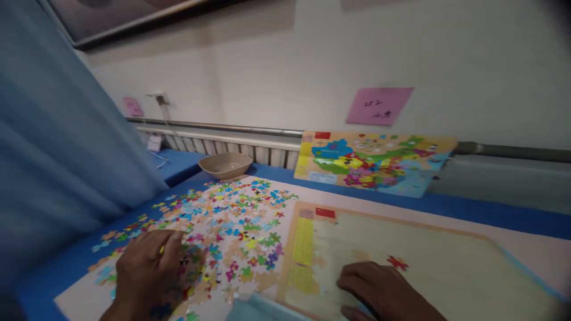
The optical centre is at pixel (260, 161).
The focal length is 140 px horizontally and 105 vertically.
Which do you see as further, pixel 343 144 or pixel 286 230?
pixel 343 144

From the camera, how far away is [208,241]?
0.349m

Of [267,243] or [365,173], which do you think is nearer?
[267,243]

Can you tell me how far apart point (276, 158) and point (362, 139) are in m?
0.353

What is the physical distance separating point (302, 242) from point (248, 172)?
41.3cm

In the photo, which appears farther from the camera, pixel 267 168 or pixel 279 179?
pixel 267 168

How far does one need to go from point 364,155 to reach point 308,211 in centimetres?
33.1

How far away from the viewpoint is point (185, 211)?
442 mm

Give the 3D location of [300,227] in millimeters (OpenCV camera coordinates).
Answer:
(107, 234, 375)

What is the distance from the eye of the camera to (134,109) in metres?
0.923

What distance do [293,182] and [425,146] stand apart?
1.421 ft

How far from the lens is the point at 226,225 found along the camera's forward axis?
391 millimetres

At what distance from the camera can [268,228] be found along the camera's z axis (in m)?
0.378

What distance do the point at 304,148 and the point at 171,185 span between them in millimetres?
579

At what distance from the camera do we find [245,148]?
0.742 metres

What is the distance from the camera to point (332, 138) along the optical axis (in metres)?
0.519

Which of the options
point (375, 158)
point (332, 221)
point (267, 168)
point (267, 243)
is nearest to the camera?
point (267, 243)

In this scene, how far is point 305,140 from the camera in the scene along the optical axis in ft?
1.815

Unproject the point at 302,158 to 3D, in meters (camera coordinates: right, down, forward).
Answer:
(0.181, -0.020, 0.594)

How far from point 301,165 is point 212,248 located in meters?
0.470

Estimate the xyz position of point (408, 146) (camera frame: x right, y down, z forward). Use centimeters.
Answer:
(46.4, -6.4, 44.0)

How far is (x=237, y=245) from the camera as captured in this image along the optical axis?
0.337m

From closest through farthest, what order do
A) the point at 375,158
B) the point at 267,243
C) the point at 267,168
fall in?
1. the point at 267,243
2. the point at 375,158
3. the point at 267,168
